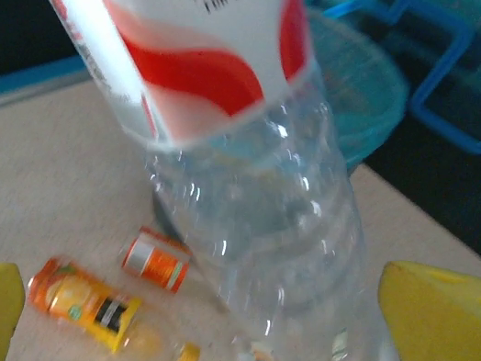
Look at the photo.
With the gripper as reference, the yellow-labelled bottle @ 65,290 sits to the left.
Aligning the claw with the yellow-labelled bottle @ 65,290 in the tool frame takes 144 millimetres left and 243 millimetres down.
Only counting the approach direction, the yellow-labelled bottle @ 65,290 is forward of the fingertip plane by 213 millimetres.
